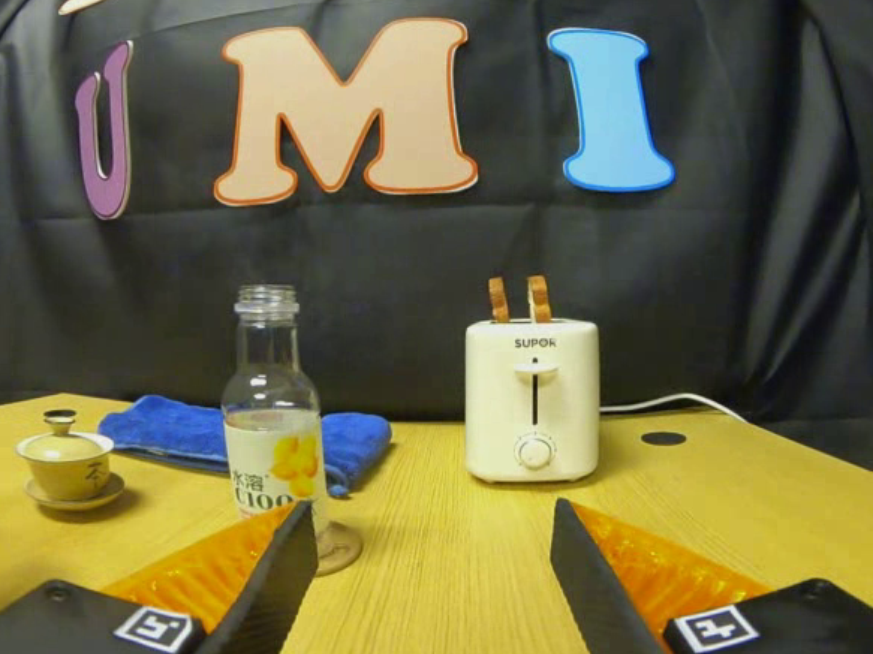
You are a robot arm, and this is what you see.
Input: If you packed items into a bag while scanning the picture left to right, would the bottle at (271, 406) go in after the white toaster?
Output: no
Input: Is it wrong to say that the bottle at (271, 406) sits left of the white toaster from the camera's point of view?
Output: no
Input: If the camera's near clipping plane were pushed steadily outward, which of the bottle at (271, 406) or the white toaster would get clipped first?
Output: the bottle
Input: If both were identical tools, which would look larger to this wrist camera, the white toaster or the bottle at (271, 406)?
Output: the bottle
